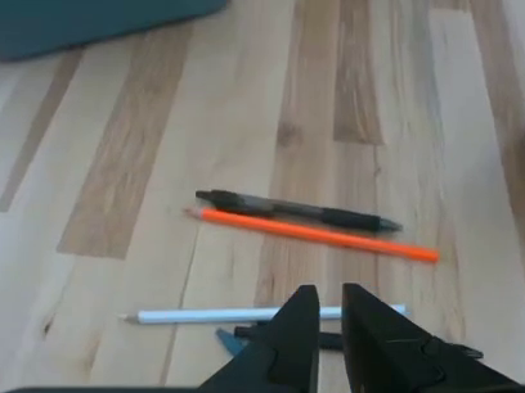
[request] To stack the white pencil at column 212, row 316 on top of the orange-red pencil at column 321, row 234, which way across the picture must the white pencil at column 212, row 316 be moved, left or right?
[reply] Right
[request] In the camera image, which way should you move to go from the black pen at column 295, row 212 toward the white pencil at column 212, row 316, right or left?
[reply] Left
